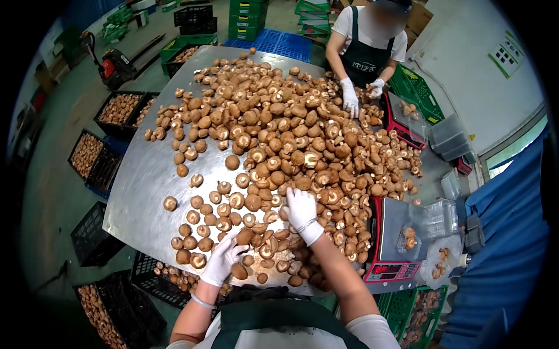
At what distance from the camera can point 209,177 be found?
57.1 cm

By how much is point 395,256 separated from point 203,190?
68.9 cm

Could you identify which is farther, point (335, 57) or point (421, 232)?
point (335, 57)

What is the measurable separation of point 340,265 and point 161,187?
1.956 feet

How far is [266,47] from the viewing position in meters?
1.929

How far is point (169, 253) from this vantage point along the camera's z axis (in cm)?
45.8

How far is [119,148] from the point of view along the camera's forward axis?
1.316 metres

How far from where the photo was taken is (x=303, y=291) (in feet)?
1.616

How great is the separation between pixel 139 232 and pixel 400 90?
1.942 meters

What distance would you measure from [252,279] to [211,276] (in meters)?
0.151

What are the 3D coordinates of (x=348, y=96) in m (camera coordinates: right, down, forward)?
(0.317, -0.383, 0.726)

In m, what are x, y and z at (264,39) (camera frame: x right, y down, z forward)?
(-0.229, -1.984, 1.988)

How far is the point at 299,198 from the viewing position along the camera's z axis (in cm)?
49.5

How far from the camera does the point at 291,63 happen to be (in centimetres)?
86.6

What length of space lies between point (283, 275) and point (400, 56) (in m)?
1.208

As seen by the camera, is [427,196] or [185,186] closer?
[185,186]

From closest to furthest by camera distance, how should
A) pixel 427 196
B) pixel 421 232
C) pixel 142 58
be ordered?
pixel 421 232 → pixel 427 196 → pixel 142 58

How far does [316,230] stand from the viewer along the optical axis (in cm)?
43.6

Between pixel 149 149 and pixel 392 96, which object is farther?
pixel 392 96

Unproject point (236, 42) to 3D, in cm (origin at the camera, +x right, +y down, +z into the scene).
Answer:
(-58.7, -184.4, 185.6)

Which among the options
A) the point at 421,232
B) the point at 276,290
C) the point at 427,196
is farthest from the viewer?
the point at 427,196

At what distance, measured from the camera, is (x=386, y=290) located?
0.529 m

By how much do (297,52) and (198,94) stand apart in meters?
2.034
